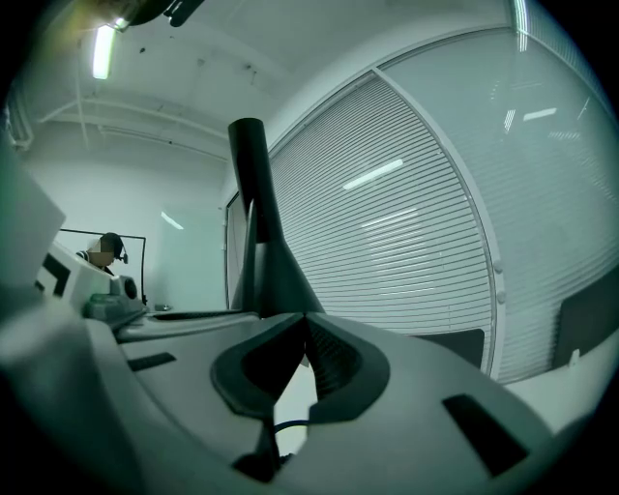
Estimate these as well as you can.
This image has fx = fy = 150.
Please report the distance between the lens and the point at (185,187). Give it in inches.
Roughly 63.3 inches.
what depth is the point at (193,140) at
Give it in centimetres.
165.8 centimetres from the camera.
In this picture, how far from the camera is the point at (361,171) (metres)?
0.602 metres or so.
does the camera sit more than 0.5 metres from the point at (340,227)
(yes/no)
Yes.
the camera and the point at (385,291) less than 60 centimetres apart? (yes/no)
Yes.
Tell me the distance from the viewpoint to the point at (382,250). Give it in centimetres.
About 52.1 centimetres.
